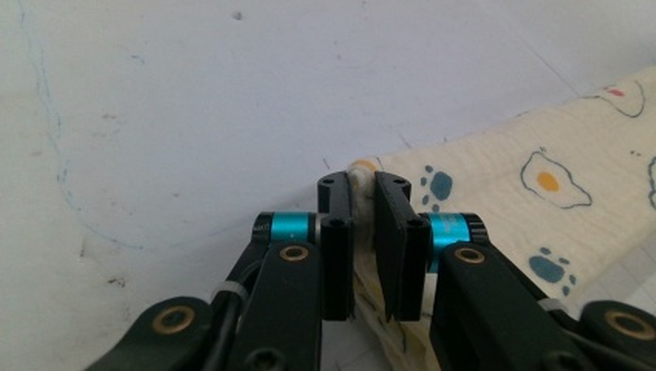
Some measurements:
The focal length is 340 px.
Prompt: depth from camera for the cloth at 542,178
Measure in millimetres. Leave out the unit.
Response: 128

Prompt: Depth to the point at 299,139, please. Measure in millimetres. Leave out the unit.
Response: 147

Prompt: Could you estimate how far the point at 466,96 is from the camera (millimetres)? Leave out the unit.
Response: 190

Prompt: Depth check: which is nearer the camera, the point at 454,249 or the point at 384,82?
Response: point at 454,249

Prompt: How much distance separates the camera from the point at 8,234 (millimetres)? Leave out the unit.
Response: 103

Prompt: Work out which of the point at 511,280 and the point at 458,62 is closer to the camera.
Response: point at 511,280

